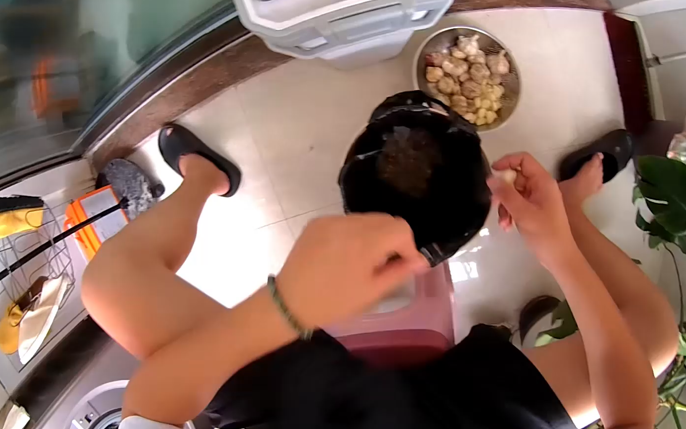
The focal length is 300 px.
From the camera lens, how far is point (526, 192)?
299 millimetres

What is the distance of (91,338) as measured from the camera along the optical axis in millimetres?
510

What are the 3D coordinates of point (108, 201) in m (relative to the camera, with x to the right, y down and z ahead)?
(-0.678, -0.066, 0.692)

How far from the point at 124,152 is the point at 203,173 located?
36.2 cm

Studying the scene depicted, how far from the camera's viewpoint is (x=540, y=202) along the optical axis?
26.7 centimetres

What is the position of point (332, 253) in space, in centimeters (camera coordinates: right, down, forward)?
(-0.7, 2.8, 21.5)

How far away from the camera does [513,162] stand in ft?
0.990

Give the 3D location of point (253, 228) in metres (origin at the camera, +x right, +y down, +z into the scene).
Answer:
(-0.224, 0.032, 0.744)

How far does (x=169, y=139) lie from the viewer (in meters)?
0.694

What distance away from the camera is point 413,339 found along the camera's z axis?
1.623 ft

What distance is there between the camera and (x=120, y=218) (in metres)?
0.723

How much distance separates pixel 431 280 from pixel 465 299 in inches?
7.34

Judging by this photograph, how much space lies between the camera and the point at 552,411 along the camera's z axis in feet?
0.871

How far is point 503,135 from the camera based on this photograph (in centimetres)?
57.1
